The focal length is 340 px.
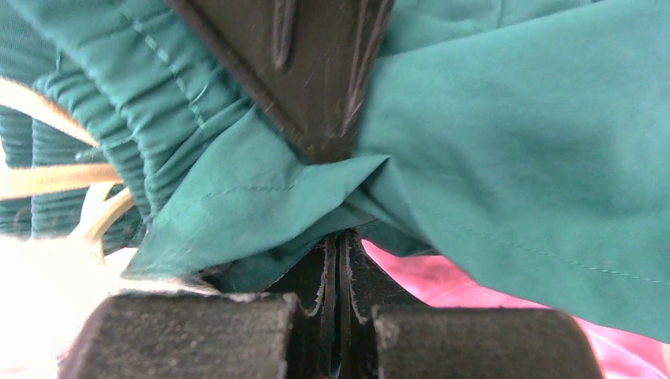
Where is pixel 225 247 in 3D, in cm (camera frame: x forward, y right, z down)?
(8.2, -2.8, 1.3)

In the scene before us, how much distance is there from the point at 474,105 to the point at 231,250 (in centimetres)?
8.0

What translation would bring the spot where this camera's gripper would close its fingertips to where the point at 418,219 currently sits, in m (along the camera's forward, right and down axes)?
(-0.045, 0.025, -0.009)

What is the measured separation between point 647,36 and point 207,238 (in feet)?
0.444

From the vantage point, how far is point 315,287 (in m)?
0.083

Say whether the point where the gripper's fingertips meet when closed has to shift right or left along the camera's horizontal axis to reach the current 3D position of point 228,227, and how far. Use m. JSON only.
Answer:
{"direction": "left", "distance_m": 0.026}

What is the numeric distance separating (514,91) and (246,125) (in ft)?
0.259

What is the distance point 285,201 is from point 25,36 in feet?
0.234

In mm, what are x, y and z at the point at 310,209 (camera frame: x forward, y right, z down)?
(89, -8, 4)

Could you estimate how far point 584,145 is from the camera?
4.01 inches

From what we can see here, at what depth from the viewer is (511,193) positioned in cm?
10.7

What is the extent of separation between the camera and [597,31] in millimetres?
101

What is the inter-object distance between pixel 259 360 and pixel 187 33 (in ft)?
0.264

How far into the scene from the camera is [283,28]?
3.17 inches

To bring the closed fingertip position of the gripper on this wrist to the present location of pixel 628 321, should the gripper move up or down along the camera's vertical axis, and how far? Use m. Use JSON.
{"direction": "down", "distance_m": 0.022}

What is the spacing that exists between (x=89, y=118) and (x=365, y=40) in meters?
0.072

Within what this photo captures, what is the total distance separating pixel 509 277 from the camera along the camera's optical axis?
0.107 metres

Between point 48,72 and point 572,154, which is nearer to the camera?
point 48,72

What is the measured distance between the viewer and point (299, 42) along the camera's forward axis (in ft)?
0.277

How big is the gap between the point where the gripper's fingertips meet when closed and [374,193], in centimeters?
4.9

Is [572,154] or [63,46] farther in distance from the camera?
[572,154]

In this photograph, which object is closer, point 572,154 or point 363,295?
point 363,295

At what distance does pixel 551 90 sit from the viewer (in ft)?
0.331

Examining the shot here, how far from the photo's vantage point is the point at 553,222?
10.8cm

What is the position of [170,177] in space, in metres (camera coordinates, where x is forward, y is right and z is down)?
(0.089, -0.045, -0.004)
